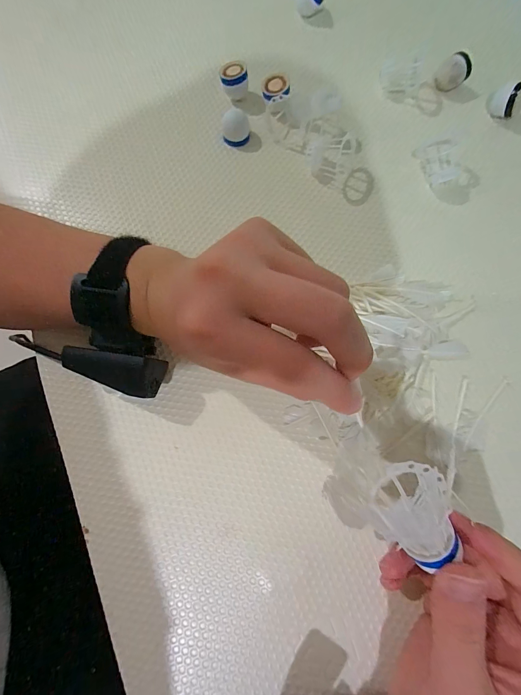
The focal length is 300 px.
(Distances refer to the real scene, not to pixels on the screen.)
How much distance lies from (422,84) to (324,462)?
0.389 metres

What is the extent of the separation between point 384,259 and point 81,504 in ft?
1.051

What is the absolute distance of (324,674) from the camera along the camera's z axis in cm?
20.5

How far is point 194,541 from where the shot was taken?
0.224m

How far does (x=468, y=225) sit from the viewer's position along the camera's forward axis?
28.1cm

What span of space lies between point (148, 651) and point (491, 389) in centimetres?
32.0

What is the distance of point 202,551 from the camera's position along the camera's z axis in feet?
0.732

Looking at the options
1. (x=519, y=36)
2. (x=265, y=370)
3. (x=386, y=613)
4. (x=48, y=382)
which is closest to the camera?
(x=265, y=370)

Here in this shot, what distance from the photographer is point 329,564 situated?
0.219m

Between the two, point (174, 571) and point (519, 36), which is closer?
point (174, 571)

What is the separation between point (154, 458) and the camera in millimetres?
237

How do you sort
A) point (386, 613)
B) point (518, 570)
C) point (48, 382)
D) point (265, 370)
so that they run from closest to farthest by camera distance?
point (265, 370) → point (518, 570) → point (386, 613) → point (48, 382)

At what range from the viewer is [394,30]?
1.060 ft

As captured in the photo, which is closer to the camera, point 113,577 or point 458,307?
point 113,577

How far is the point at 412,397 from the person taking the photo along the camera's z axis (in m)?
0.244

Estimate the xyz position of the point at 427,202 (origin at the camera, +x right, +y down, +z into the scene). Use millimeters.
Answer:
(158, -137, 287)

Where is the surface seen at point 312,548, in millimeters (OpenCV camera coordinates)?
(38, 147, 222)

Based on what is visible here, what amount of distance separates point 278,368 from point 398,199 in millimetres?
253

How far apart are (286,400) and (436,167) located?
0.267 meters

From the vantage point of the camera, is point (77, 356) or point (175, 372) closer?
point (77, 356)

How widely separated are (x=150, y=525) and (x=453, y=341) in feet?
0.924

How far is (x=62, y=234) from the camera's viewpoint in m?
0.221

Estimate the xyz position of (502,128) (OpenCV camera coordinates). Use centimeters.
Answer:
(24.0, -21.7, 30.0)
